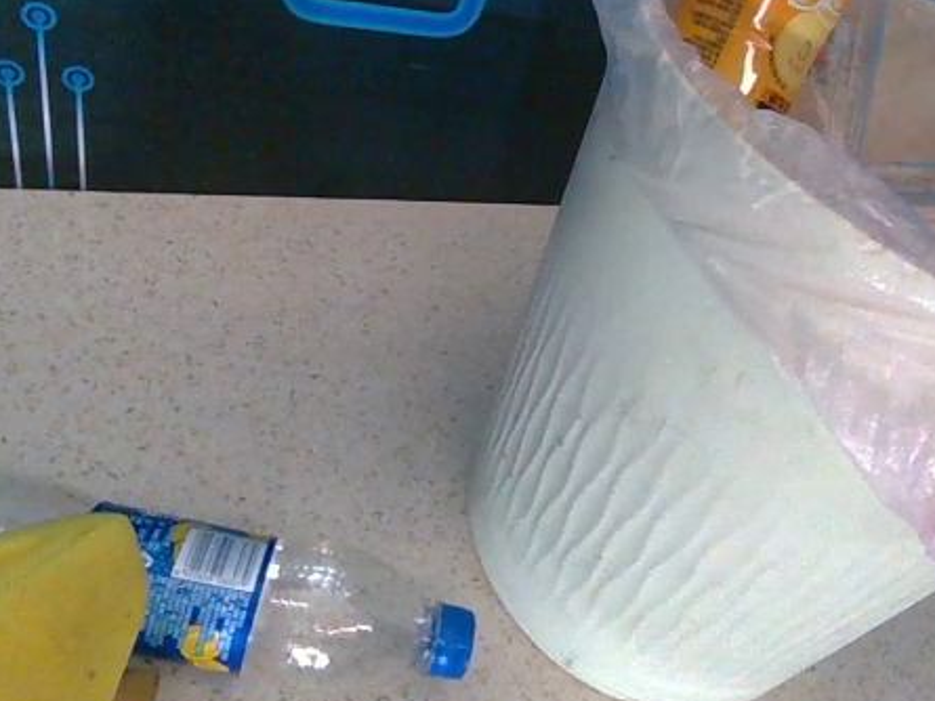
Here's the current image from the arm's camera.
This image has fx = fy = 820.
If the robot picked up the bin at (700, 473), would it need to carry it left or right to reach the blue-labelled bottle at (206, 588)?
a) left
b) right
a
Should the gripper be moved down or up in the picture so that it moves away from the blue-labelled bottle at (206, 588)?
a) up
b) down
a
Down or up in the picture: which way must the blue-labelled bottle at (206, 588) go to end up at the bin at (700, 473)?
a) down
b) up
b
